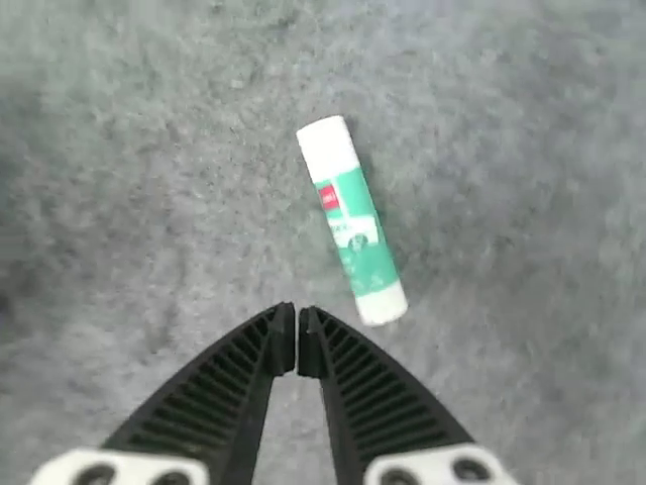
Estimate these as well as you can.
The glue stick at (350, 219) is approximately 0.019 metres in width.
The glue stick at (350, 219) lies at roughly 0.174 metres from the camera.
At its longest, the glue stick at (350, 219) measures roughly 0.083 metres.
